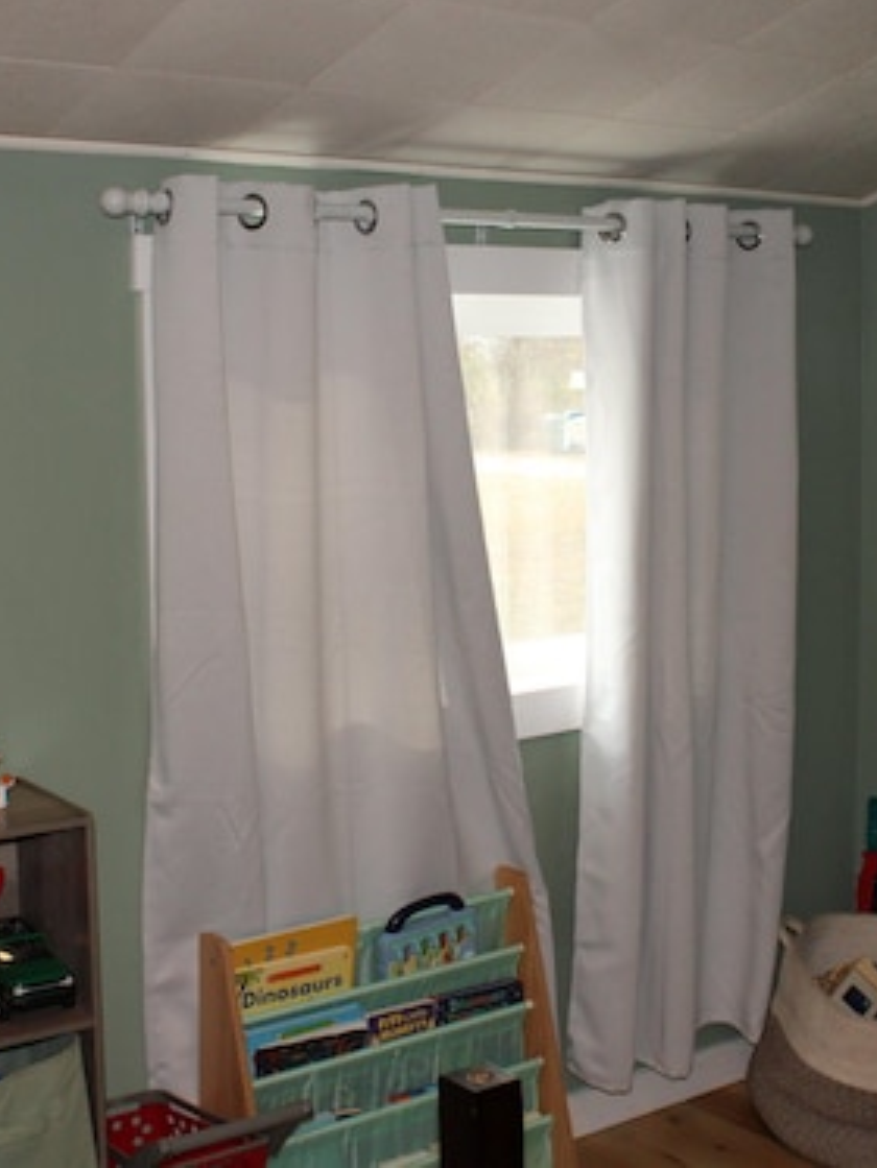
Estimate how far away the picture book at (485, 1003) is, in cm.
290.4
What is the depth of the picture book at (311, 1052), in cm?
269.7
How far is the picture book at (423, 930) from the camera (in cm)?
293.4
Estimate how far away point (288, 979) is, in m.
2.77
